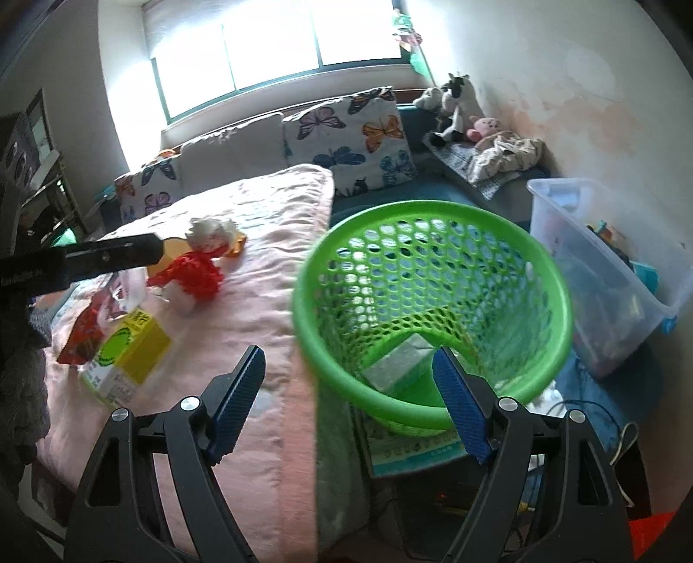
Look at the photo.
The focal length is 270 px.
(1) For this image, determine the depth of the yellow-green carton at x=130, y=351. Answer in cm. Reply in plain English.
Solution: The distance from the camera to the yellow-green carton at x=130, y=351 is 17.1 cm.
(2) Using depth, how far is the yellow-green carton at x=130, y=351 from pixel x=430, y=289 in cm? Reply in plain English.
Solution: The actual distance between the yellow-green carton at x=130, y=351 and pixel x=430, y=289 is close to 39.2 cm.
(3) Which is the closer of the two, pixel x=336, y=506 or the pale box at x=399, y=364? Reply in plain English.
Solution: Weighing pixel x=336, y=506 against the pale box at x=399, y=364 for camera distance, the nearer is pixel x=336, y=506.
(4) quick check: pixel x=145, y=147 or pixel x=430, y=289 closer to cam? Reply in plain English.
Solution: Of pixel x=145, y=147 and pixel x=430, y=289, the lower depth value goes to pixel x=430, y=289.
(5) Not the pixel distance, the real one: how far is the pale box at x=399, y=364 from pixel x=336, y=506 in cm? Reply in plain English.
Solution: From the pale box at x=399, y=364 to pixel x=336, y=506 it is 23.7 cm.
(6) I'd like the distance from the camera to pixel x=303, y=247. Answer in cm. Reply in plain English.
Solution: The depth of pixel x=303, y=247 is 31.0 cm.
